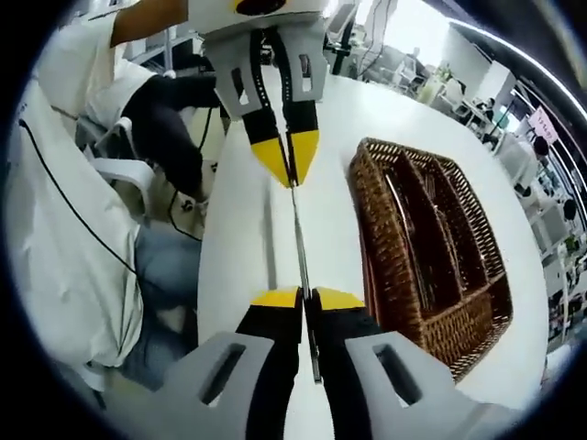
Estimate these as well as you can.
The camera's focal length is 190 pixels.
Prompt: Is the point at (x=241, y=179) set back farther from the camera than the point at (x=352, y=172)? Return a boolean.
Response: false

Prompt: How far is the point at (x=319, y=303) from where the picture was taken?
Response: around 93 millimetres

Prompt: Say the depth of the point at (x=198, y=217).
Response: around 903 millimetres

Prompt: From this vantage point, how far off is the point at (x=422, y=160)?
Response: around 305 millimetres

